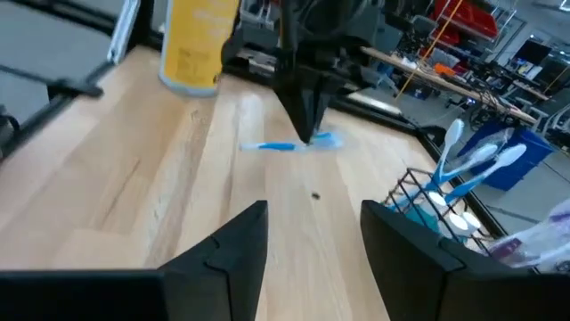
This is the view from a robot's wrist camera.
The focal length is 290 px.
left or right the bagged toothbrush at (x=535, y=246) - Right.
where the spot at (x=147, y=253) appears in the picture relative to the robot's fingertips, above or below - Below.
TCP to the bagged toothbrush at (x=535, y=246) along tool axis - 14cm.
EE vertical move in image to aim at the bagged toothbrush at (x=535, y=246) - Down.
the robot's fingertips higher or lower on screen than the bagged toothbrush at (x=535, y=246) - Higher.
